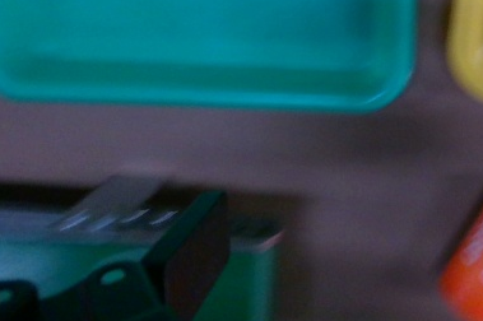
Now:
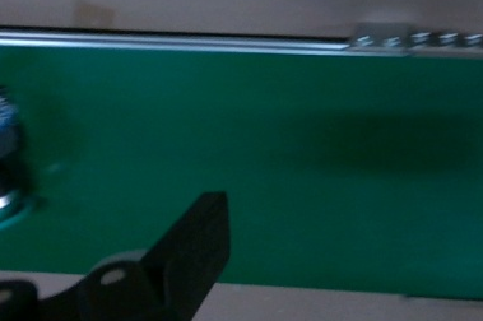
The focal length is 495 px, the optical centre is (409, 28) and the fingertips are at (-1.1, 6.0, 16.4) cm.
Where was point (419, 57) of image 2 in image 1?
[125, 244]
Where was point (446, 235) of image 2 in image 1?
out of view
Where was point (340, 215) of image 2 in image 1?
out of view
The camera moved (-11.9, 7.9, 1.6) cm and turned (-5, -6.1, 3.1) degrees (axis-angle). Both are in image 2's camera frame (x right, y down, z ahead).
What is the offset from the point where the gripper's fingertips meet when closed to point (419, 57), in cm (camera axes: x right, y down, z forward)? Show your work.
Match in image 1: (125, 244)
Lens distortion: small
With the camera's turn undone = (125, 244) rotated by (5, 6.1, -3.1) degrees = (209, 197)
Disparity in x = 209 − 419 = -210 px
Pixels from centre = 209 − 409 = -200 px
Depth = (focal length × move right − pixels from centre × move ahead) / disparity = (495 × (-11.9) − (-200) × 1.6) / (-210) = (-5890.5 − (-320)) / (-210) = -5570.5 / (-210) = 26.5 cm
Right of the camera = (x − centre x) × depth / focal length = (419 − 409) × 26.5 / 495 = 0.5 cm
Down from the camera = (y − centre y) × depth / focal length = (57 − 28) × 26.5 / 495 = 1.6 cm
From the fingertips = (right, down, depth) − fingertips = (0.5, 1.6, 26.5) − (-1.1, 6.0, 16.4) = (1.6, -4.4, 10.1) cm
Between the fingers? no
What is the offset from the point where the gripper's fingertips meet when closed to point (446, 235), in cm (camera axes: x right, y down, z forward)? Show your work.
Match in image 1: out of view, so can't triangulate
Estimated depth ≈ 28.4 cm
Right of the camera = (x − centre x) × depth / focal length = (446 − 409) × 28.4 / 495 = 2.1 cm
Down from the camera = (y − centre y) × depth / focal length = (235 − 28) × 28.4 / 495 = 11.9 cm
From the fingertips = (right, down, depth) − fingertips = (2.1, 11.9, 28.4) − (-1.1, 6.0, 16.4) = (3.2, 5.9, 12.0) cm
Between the fingers? no
